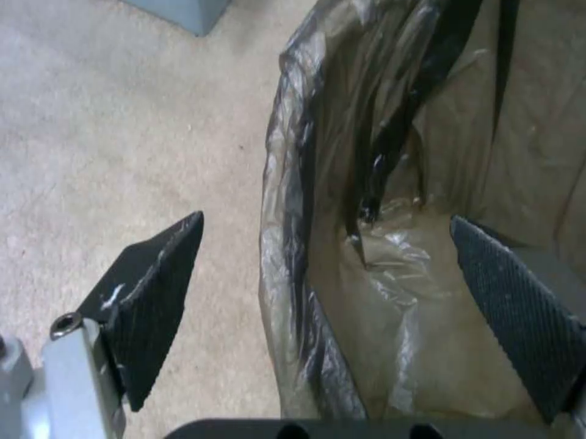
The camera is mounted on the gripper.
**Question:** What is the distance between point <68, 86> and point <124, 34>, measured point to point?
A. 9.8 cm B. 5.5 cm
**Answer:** A. 9.8 cm

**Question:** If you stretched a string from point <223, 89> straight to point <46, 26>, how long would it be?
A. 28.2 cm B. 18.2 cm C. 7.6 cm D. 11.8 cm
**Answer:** A. 28.2 cm

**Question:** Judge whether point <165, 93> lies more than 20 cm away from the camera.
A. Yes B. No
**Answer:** A. Yes

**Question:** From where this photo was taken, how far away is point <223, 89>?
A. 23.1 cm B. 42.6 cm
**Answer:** B. 42.6 cm

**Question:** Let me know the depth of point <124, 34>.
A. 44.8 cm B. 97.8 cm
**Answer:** A. 44.8 cm

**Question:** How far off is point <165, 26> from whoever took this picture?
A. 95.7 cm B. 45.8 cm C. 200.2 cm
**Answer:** B. 45.8 cm

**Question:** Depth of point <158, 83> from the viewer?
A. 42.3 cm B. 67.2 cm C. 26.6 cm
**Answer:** A. 42.3 cm

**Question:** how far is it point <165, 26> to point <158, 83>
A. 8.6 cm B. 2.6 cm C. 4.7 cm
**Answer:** A. 8.6 cm

